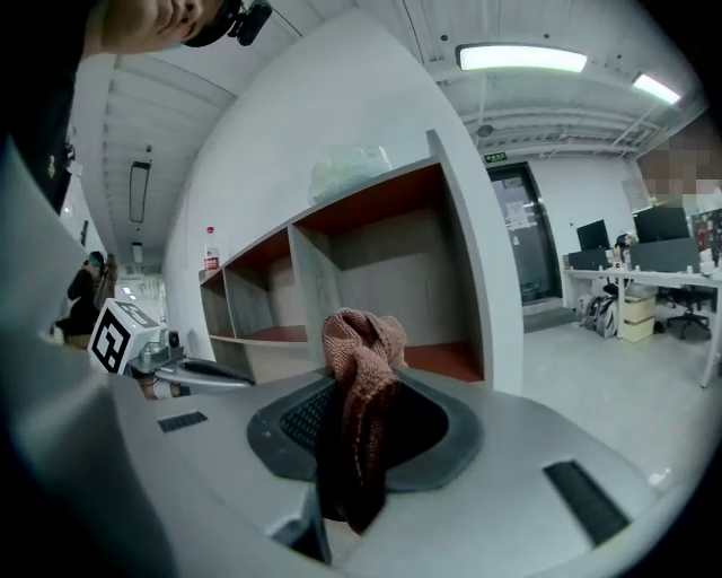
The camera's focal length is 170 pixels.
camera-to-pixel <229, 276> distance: 42.3 centimeters
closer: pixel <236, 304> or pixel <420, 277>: pixel <420, 277>
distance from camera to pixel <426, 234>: 30.9 centimeters
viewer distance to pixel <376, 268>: 35.7 centimeters
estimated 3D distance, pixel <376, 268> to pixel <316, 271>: 12.4 centimeters
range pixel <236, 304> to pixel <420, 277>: 50.1 centimeters
